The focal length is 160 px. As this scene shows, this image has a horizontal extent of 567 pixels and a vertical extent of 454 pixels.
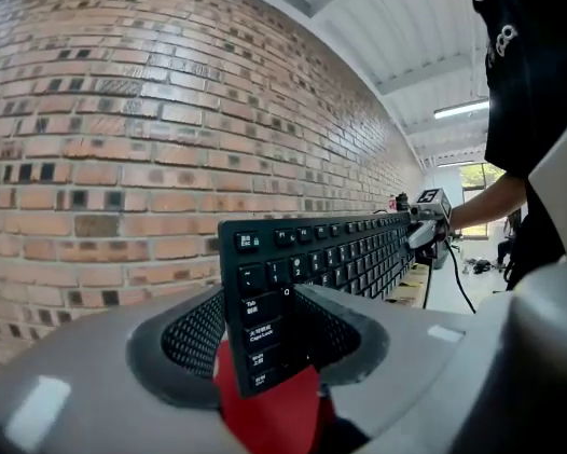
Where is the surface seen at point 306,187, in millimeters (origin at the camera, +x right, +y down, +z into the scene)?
(99, -165, 663)

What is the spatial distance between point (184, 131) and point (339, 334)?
503 mm

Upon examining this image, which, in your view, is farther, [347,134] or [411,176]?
[411,176]

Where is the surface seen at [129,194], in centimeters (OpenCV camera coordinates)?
(-35.8, -6.7, 27.7)

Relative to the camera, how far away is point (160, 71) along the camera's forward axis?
258mm

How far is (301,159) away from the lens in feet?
2.081

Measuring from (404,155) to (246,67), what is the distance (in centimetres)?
294.8

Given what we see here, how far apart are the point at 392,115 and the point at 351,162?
2.179 meters

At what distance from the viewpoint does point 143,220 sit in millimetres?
305

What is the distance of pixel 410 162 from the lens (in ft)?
8.973

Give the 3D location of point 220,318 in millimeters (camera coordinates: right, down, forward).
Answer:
(-35, 54, 84)

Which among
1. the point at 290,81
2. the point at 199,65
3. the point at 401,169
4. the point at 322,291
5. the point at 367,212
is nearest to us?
the point at 322,291

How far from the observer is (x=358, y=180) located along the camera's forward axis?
0.992 meters

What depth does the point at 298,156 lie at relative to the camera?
0.623 m

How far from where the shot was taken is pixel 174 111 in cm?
31.3

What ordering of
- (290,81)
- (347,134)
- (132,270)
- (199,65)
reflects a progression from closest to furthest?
(132,270)
(199,65)
(290,81)
(347,134)

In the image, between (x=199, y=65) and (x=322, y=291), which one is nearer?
(x=322, y=291)

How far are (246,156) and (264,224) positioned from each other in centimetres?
44.1

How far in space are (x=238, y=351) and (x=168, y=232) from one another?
371 mm

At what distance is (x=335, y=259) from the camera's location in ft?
0.428

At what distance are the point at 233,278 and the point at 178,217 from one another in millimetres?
360

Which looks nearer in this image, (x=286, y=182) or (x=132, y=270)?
(x=132, y=270)

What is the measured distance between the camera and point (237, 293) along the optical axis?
9.3cm
